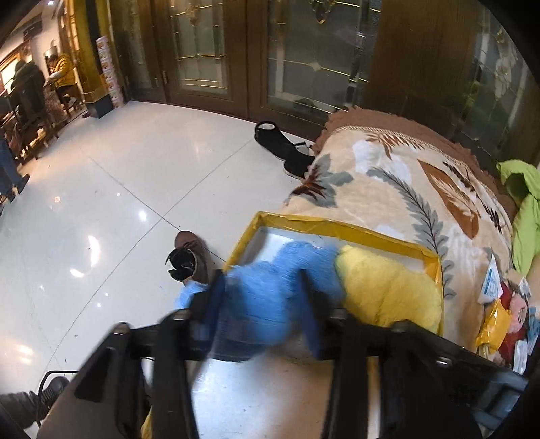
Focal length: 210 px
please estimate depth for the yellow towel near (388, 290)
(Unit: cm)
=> 10.9
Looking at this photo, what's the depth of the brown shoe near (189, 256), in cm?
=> 55.0
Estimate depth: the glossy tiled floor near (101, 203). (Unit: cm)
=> 80.4
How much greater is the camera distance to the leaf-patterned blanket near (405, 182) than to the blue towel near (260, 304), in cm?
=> 14.4
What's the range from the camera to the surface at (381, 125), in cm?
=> 35.6
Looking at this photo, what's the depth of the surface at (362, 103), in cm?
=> 75.5
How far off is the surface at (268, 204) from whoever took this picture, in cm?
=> 79.2
